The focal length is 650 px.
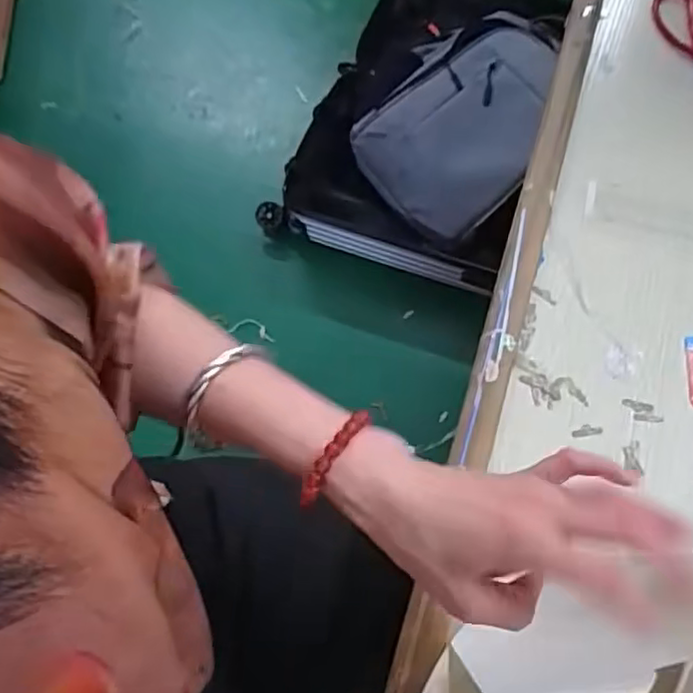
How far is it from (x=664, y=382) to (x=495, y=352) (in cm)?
13.6

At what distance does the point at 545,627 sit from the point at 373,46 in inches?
52.20

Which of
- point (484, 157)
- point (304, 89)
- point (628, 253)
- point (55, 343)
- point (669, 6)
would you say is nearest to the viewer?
point (55, 343)

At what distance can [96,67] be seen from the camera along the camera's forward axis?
1610mm

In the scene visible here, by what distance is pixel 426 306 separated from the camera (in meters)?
1.20

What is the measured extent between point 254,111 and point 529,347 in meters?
1.17

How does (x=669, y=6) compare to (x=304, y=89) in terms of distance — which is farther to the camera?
(x=304, y=89)

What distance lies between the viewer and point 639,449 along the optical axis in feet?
1.48

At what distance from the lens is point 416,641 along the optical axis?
39.4 cm

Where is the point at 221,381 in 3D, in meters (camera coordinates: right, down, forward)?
(-0.062, 0.019, 0.351)

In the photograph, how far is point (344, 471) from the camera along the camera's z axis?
32.1cm

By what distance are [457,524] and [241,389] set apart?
13.3cm

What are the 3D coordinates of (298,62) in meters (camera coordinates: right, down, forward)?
(-0.093, -0.620, 1.507)

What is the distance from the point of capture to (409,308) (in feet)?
3.94

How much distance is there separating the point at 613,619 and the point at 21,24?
1.82 m

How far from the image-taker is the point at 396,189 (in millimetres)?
1230

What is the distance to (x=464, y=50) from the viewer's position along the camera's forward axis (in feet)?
3.95

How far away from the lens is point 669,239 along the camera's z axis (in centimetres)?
52.4

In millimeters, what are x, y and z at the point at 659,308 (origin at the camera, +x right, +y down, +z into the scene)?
(254, -31, 495)

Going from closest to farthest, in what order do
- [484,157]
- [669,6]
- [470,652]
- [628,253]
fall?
[470,652] → [628,253] → [669,6] → [484,157]

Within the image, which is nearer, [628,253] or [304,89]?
[628,253]

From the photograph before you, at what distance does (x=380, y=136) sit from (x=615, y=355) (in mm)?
851

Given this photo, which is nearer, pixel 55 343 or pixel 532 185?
pixel 55 343
